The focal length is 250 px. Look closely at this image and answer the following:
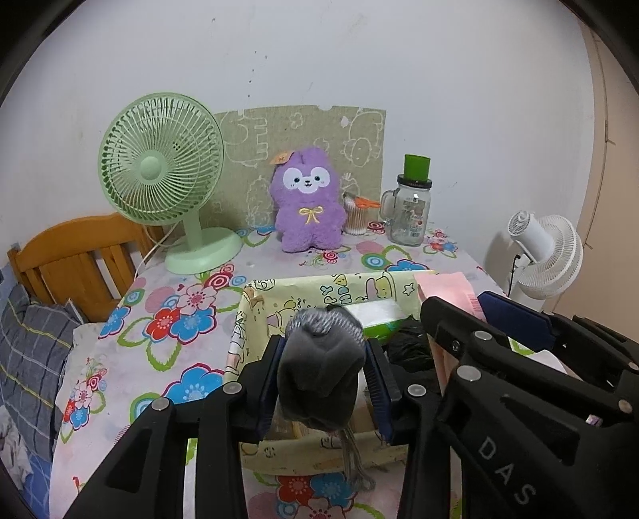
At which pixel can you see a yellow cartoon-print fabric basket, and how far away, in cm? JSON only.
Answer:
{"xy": [340, 286], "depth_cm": 23.2}

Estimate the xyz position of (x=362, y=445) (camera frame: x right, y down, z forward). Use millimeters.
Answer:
(21, 86, 105)

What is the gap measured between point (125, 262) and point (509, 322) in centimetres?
78.2

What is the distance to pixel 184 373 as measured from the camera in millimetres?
243

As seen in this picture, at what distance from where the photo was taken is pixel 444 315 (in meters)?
0.103

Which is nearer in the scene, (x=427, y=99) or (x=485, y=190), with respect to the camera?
(x=427, y=99)

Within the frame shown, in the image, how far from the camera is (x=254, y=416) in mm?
68

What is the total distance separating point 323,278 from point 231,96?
0.464 metres

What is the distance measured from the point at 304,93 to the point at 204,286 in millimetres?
440

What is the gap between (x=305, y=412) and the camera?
84 mm

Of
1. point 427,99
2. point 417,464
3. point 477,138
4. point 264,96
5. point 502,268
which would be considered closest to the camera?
point 417,464

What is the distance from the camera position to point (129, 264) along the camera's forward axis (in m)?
0.543

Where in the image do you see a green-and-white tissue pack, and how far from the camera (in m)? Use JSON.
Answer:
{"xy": [380, 315], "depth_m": 0.172}

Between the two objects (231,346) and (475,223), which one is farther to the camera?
(475,223)

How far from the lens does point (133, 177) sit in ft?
0.835

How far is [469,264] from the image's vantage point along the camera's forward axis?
1.443ft

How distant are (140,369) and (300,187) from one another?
40.2 cm

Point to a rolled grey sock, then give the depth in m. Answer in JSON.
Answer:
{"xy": [320, 367], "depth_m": 0.084}

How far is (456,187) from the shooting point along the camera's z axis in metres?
0.577

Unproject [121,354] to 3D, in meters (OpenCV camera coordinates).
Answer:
(-0.284, 0.107, 0.248)
